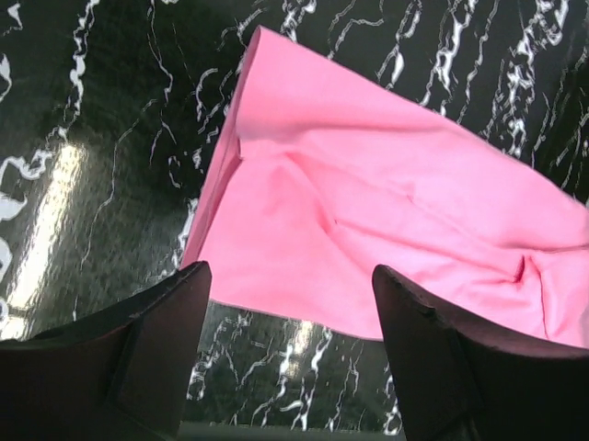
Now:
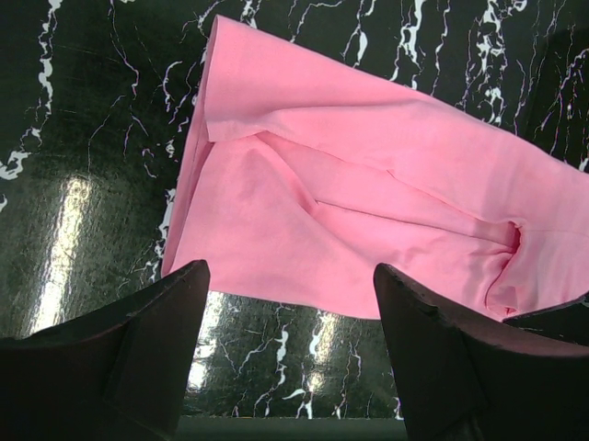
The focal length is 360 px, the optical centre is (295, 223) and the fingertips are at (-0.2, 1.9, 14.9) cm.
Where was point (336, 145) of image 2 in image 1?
[362, 168]
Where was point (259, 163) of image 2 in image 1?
[285, 179]
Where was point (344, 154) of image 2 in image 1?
[368, 177]
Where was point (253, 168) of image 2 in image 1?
[279, 185]
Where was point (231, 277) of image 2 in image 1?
[245, 291]
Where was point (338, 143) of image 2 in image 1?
[364, 166]
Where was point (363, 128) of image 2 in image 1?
[390, 152]
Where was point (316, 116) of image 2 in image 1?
[346, 137]
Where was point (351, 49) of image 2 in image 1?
[387, 70]
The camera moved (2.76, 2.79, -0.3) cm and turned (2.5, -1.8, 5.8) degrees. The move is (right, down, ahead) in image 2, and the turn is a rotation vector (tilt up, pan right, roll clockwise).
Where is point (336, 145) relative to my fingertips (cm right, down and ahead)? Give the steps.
Same point in image 1: (362, 168)
Lens distortion: small
Without the rotation = (362, 168) rotated by (-2.5, 1.8, -5.8) degrees = (368, 177)
Shift in x = 368 − 336 = 32 px
Pixels from centre = 368 − 295 = 73 px
Depth = (focal length × move right − pixels from centre × move ahead) ÷ shift = (360 × 2.76 − 73 × (-0.3)) ÷ 32 = (993.6 − (-21.9)) ÷ 32 = 1015.5 ÷ 32 = 31.7 cm
Right of the camera = (x − centre x) × depth ÷ focal length = (336 − 295) × 31.7 ÷ 360 = 3.6 cm
Down from the camera = (y − centre y) × depth ÷ focal length = (145 − 223) × 31.7 ÷ 360 = -6.9 cm
Offset = (right, down, depth) − fingertips = (3.6, -6.9, 31.7) − (-0.2, 1.9, 14.9) = (3.8, -8.8, 16.8) cm
Between the fingers? no
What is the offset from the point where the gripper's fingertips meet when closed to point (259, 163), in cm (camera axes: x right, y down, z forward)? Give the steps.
Same point in image 1: (285, 179)
Lens distortion: small
Without the rotation = (285, 179) rotated by (-2.5, 1.8, -5.8) degrees = (293, 196)
Shift in x = 293 − 259 = 34 px
Pixels from centre = 293 − 295 = -2 px
Depth = (focal length × move right − pixels from centre × move ahead) ÷ shift = (360 × 2.76 − (-2) × (-0.3)) ÷ 34 = (993.6 − 0.6) ÷ 34 = 993 ÷ 34 = 29.2 cm
Right of the camera ≈ -3.0 cm
Down from the camera ≈ -5.0 cm
Offset = (right, down, depth) − fingertips = (-3.0, -5.0, 29.2) − (-0.2, 1.9, 14.9) = (-2.8, -6.9, 14.3) cm
Between the fingers? no
